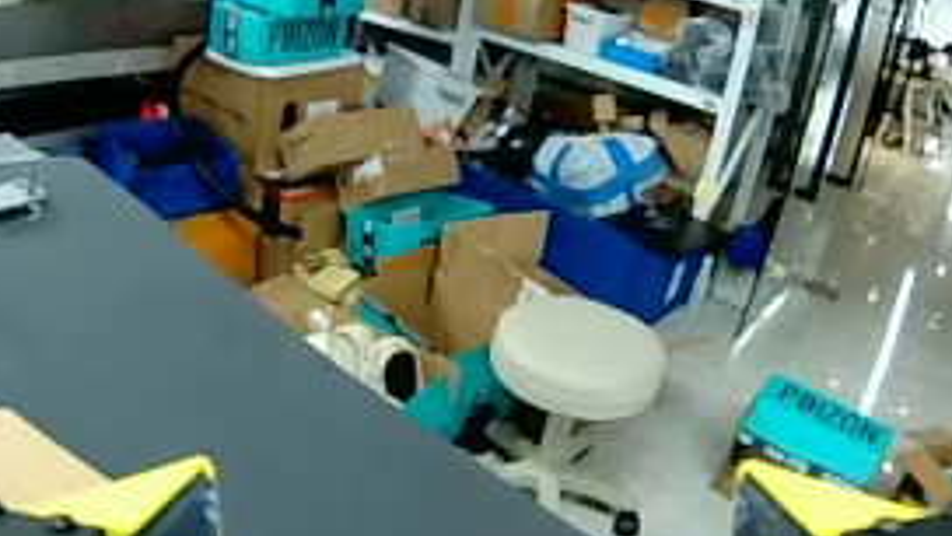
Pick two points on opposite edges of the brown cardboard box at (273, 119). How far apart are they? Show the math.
Actual size: about 26.1 cm
Edges: (272, 170), (274, 79)
Apparent size = sqrt((274 - 272)^2 + (170 - 79)^2) = 91 px
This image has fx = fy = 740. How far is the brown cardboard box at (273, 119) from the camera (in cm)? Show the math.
Distance = focal length * actual size / apparent size = 740 * 26.1 / 91 = 212.2 cm
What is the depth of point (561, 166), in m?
2.439
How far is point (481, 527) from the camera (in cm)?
42.4
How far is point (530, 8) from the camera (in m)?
2.731
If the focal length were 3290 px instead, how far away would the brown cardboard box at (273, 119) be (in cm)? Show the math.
Distance = focal length * actual size / apparent size = 3290 * 26.1 / 91 = 943.6 cm
